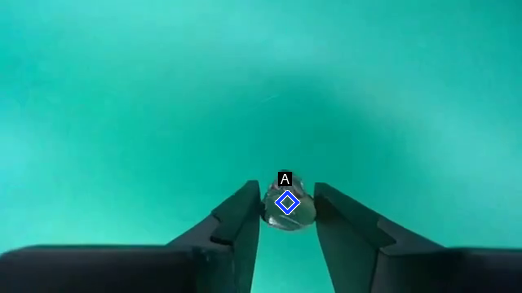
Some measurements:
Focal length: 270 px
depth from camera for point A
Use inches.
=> 3.6
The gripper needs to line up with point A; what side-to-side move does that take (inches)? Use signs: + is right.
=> -0.1
